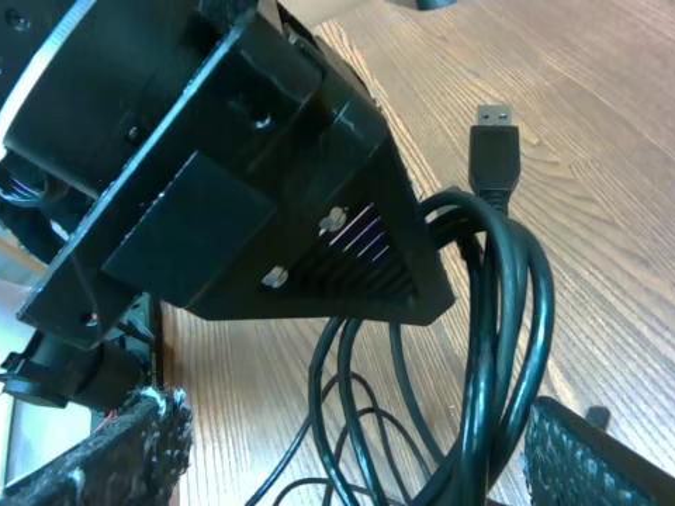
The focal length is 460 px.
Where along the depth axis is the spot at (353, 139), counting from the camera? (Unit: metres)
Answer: Depth: 0.082 metres.
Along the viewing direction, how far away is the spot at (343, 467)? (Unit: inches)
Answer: Its depth is about 15.3 inches.
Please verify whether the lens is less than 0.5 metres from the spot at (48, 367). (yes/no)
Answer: Yes
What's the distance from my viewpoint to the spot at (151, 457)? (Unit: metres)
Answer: Depth: 0.077 metres.
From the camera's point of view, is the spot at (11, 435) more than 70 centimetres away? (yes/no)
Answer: Yes
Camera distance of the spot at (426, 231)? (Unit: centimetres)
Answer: I'd say 12.4 centimetres.
